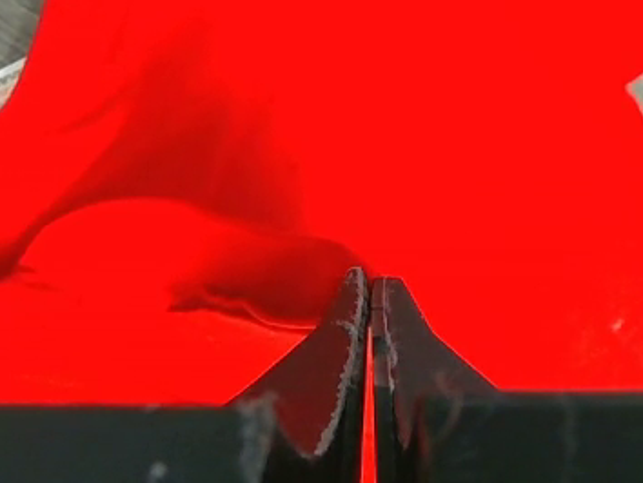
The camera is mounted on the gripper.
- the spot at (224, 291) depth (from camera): 33 cm.
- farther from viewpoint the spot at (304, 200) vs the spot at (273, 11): The spot at (304, 200).
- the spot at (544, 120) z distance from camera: 39 cm.
